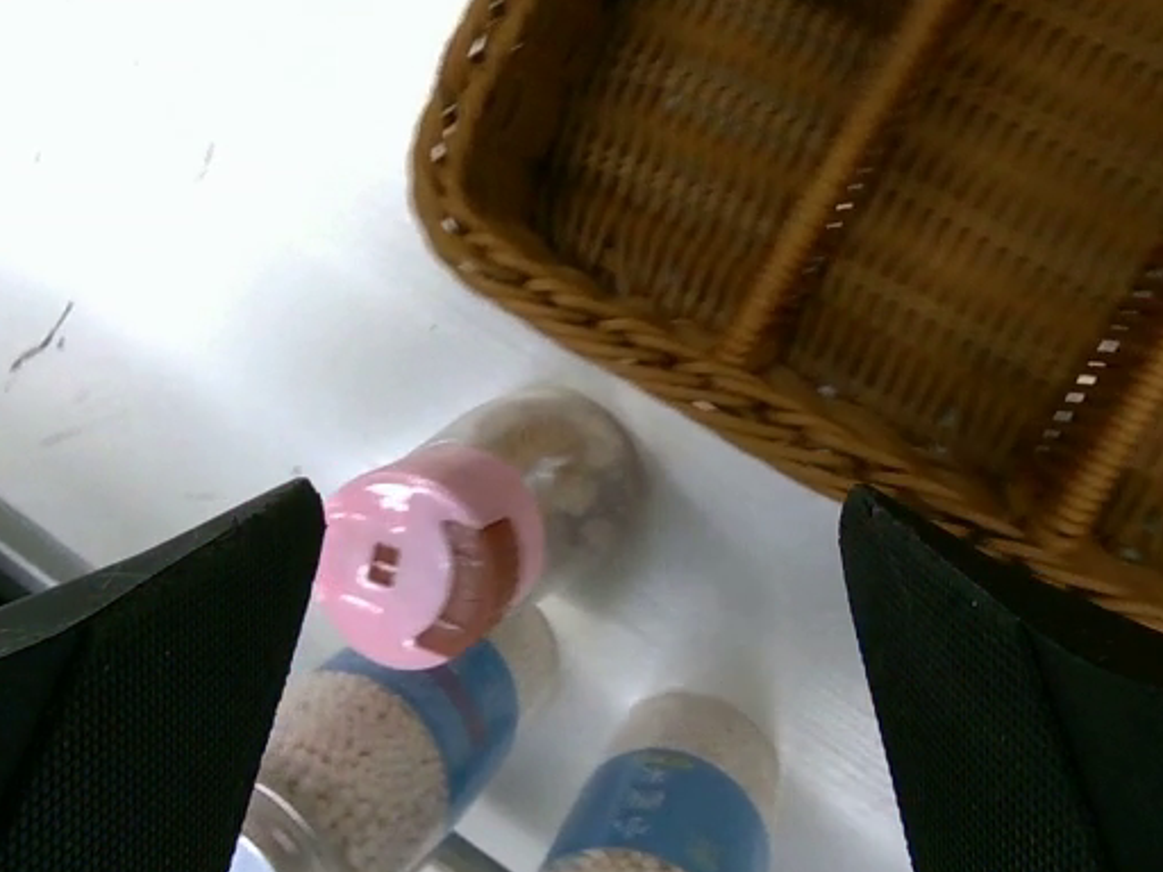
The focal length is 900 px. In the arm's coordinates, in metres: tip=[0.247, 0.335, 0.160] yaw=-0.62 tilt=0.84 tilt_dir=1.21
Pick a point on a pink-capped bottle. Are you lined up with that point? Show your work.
Pink-capped bottle: at (514, 505)
Where the gripper would land if lowered straight down: (717, 420)
Error right in the picture ~ -0.034 m
Error up in the picture ~ -0.013 m
Picture right, in the arm's axes = (cos(yaw), sin(yaw)) = (cos(-0.62), sin(-0.62)) = (0.814, -0.581)
Picture up, in the arm's axes = (-sin(yaw), cos(yaw)) = (0.581, 0.814)
Move = error right * picture right + error up * picture up = -0.034 * (0.814, -0.581) + (-0.013) * (0.581, 0.814) = (-0.035, 0.009) m
New position = tip + move = (0.247, 0.335) + (-0.035, 0.009) = (0.212, 0.344) m
Distance to move = sqrt((-0.035)**2 + 0.009**2) = 0.036 m
Lined up (within 0.02 m)? 0.036 >= 0.02, so no
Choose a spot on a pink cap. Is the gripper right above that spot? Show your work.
Pink cap: at (434, 546)
Where the gripper would land if lowered straight down: (717, 420)
Error right in the picture ~ -0.044 m
Error up in the picture ~ -0.019 m
Picture right, in the arm's axes = (cos(yaw), sin(yaw)) = (cos(-0.62), sin(-0.62)) = (0.814, -0.581)
Picture up, in the arm's axes = (-sin(yaw), cos(yaw)) = (0.581, 0.814)
Move = error right * picture right + error up * picture up = -0.044 * (0.814, -0.581) + (-0.019) * (0.581, 0.814) = (-0.047, 0.010) m
New position = tip + move = (0.247, 0.335) + (-0.047, 0.010) = (0.200, 0.345) m
Distance to move = sqrt((-0.047)**2 + 0.010**2) = 0.048 m
Lined up (within 0.02 m)? 0.048 >= 0.02, so no
